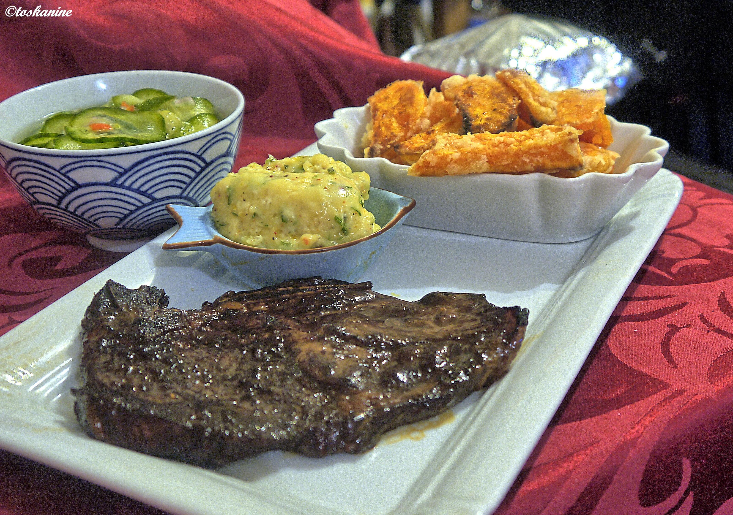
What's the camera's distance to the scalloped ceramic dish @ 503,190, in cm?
44.7 cm
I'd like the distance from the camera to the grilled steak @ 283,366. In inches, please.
13.8 in
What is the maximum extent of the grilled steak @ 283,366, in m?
0.192 m
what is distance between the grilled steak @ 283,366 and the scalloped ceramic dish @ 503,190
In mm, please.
169 mm
